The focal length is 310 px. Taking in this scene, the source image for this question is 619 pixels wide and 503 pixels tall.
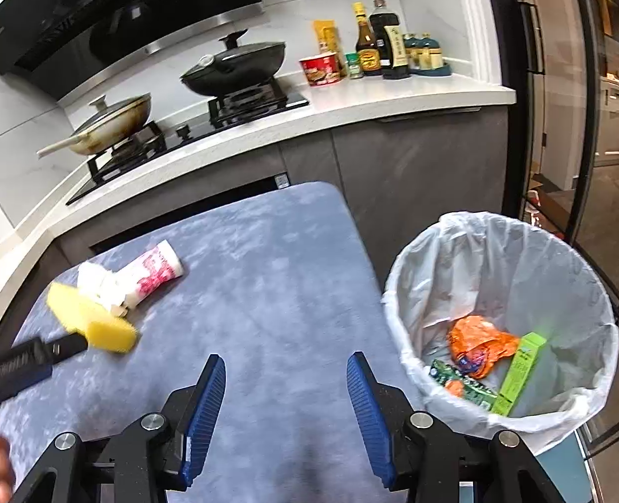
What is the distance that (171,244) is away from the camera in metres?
0.458

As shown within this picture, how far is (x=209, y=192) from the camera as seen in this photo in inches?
27.42

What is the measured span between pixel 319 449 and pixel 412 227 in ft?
2.455

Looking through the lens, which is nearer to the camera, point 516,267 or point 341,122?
point 516,267

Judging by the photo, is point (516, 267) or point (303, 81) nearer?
point (516, 267)

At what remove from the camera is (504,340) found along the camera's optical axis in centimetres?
34.7

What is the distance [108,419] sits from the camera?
224 mm

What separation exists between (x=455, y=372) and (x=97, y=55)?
4.692 feet

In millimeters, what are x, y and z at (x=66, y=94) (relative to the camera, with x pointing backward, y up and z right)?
(-837, 681, -950)

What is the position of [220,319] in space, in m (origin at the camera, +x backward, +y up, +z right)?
(-0.300, -0.069, -0.090)

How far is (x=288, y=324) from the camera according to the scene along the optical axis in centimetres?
27.6

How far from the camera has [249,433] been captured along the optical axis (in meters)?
0.198

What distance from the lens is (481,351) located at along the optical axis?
14.19 inches

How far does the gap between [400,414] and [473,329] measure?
354mm

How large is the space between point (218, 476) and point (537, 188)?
1085 mm

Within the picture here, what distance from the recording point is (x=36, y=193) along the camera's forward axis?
727mm

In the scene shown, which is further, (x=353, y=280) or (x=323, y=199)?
(x=323, y=199)

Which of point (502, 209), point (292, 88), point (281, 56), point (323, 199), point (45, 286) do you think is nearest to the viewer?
point (323, 199)

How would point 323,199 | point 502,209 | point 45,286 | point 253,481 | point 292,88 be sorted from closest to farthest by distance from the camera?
point 253,481
point 323,199
point 45,286
point 502,209
point 292,88

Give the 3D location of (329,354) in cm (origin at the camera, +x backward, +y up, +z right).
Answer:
(-24.1, -8.3, 1.7)

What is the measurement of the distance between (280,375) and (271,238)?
19.8 centimetres

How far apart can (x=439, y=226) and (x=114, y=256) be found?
53.5cm

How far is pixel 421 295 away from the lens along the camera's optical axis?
33.5cm
